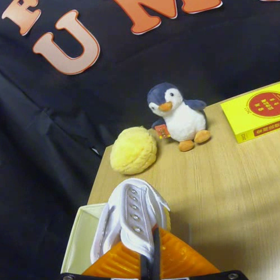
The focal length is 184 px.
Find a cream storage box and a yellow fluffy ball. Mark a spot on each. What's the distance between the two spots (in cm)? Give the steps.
Cream storage box: at (79, 242), depth ≈ 31.7 cm
Yellow fluffy ball: at (133, 150), depth ≈ 54.2 cm
Gap in the image plane ≈ 24.0 cm
Depth gap = 54.2 − 31.7 = 22.5 cm
Total distance = √(gap in the image plane² + depth gap²) = √(24.0² + 22.5²) = 32.9 cm
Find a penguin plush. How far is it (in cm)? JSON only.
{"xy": [177, 116], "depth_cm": 51.6}
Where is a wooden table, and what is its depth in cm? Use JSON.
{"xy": [261, 186], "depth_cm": 35.2}
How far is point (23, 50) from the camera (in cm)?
60.9
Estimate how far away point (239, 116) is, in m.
0.487
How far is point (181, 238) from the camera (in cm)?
37.0
